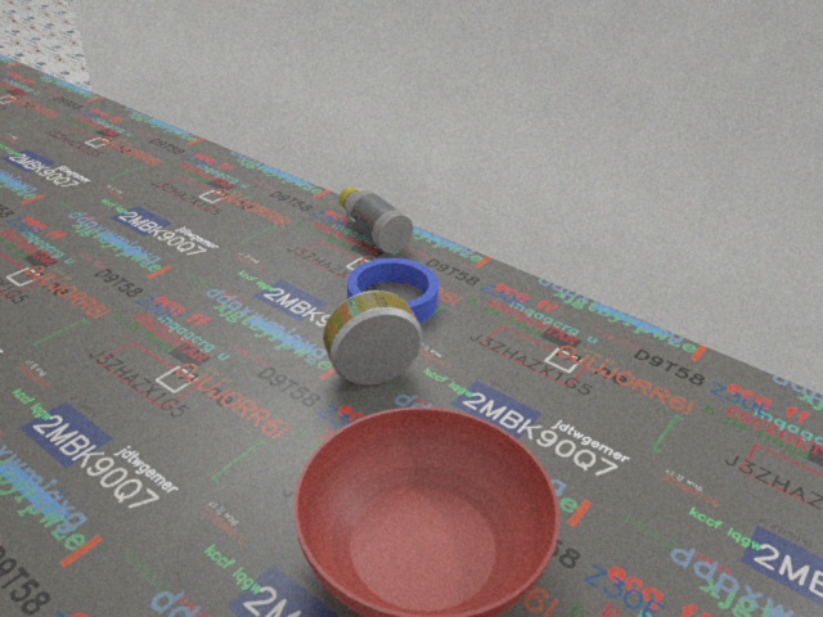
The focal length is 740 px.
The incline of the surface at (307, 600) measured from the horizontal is 0 deg.
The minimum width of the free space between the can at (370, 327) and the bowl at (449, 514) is 89 millimetres.
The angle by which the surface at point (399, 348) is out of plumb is 0 deg.
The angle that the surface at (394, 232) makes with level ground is 90 deg.
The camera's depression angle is 35 deg.
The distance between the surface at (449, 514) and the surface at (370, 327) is 171 millimetres.
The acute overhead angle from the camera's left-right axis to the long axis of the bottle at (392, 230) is 56 deg.
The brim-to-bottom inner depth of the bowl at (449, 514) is 50 millimetres.
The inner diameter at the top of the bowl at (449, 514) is 172 millimetres.
